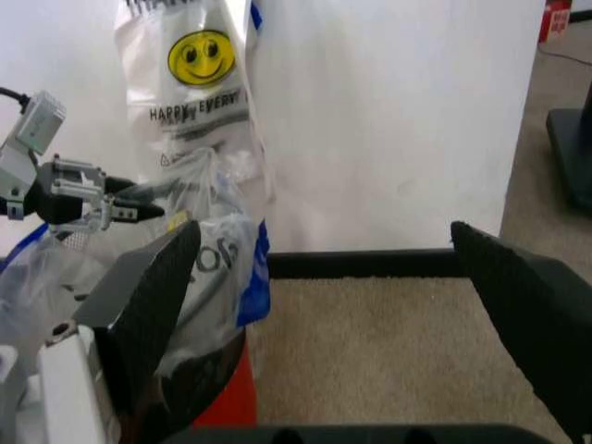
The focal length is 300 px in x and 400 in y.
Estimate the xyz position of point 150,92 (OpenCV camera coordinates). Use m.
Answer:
(-0.236, -0.162, 0.493)

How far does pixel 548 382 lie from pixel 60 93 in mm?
745

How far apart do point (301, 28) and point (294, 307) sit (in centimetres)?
38.3

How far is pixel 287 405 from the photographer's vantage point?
0.474 meters

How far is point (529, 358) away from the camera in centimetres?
8.6

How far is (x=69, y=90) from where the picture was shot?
0.566m

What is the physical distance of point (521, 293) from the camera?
87 mm

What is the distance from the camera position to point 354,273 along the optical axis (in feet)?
2.057

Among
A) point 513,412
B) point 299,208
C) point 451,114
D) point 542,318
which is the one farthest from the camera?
point 299,208

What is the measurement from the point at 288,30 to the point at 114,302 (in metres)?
0.469

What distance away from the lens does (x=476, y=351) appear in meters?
0.482

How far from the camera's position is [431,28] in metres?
0.442

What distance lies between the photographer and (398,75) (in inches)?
18.64

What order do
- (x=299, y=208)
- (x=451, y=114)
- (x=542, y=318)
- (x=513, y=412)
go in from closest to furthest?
(x=542, y=318) → (x=513, y=412) → (x=451, y=114) → (x=299, y=208)

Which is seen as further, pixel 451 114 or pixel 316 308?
pixel 316 308

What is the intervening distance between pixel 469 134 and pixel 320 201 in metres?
0.266

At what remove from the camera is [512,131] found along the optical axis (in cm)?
48.0

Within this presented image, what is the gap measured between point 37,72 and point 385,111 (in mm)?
645

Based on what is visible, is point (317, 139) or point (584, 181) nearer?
point (317, 139)

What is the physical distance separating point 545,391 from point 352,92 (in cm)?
45.8

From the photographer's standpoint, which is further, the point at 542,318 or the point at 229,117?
the point at 229,117

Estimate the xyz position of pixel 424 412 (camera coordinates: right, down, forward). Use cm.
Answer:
(19.1, 20.5, 43.2)

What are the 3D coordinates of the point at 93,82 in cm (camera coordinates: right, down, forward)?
(-36.9, -19.6, 55.1)
